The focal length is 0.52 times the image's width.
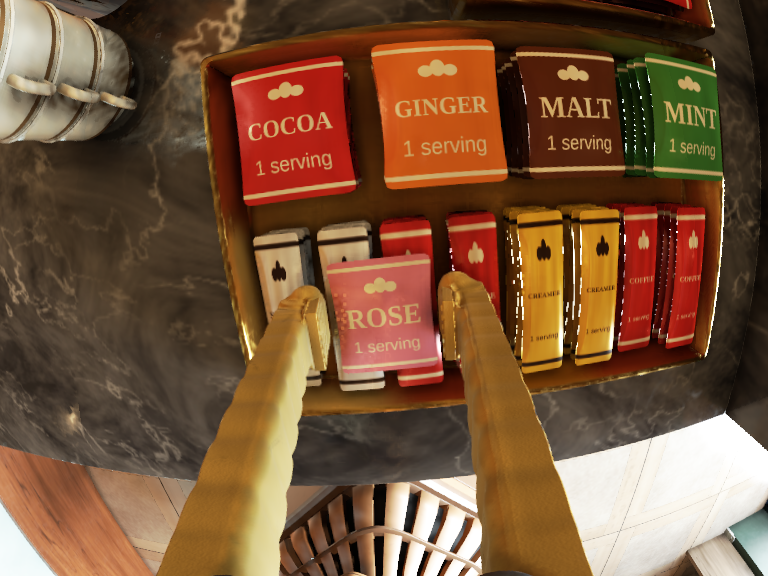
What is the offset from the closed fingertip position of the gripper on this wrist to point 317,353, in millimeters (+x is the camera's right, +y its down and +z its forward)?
(-34, 18, -31)

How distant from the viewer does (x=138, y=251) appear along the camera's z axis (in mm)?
279

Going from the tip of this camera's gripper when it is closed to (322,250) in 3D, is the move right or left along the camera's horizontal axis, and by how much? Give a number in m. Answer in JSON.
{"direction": "left", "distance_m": 0.035}

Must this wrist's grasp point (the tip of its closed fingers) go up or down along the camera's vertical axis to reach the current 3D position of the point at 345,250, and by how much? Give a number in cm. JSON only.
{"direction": "up", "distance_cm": 3.7}

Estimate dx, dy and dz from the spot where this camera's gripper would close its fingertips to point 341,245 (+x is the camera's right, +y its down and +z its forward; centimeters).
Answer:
(-2.4, -4.0, -0.5)

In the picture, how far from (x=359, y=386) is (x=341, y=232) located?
0.328 ft

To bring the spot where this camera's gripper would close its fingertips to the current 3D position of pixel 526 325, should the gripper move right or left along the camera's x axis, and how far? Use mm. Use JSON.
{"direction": "right", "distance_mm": 90}

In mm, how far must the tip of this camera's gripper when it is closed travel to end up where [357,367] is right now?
37

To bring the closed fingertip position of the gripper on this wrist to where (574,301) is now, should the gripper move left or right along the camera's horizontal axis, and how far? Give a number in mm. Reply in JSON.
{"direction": "right", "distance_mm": 128}

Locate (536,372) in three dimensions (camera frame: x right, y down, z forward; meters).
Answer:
(0.110, 0.061, 0.270)

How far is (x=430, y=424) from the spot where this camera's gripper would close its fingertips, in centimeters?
13.4

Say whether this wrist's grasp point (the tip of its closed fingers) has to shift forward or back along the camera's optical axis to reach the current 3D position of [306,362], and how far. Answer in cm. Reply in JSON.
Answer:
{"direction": "back", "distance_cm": 4.2}

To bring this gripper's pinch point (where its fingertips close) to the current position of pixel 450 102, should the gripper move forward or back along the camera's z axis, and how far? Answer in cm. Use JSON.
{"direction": "back", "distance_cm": 5.0}

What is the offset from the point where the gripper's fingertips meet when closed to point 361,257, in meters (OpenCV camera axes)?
(-0.012, -0.033, -0.004)

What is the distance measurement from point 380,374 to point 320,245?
90 mm

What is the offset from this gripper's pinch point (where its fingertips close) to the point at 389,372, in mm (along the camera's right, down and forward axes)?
(5, 48, 62)

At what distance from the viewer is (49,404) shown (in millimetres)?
328

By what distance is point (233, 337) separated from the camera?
297mm

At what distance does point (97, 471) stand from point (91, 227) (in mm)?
1695

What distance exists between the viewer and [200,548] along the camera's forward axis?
0.206 ft
